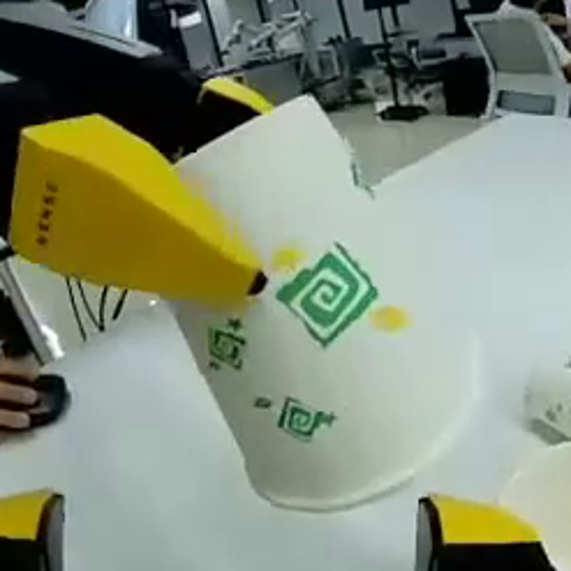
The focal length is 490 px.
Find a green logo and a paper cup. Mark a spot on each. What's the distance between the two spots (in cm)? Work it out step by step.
Green logo: at (329, 294), depth ≈ 9.3 cm
Paper cup: at (343, 387), depth ≈ 9.4 cm
Gap across the image ≈ 1.9 cm
Depth gap = 9.4 − 9.3 = 0.1 cm
Total distance = √(gap across the image² + depth gap²) = √(1.9² + 0.1²) = 1.9 cm
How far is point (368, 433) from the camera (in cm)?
9.4
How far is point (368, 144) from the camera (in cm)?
352.9
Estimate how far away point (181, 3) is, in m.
5.119
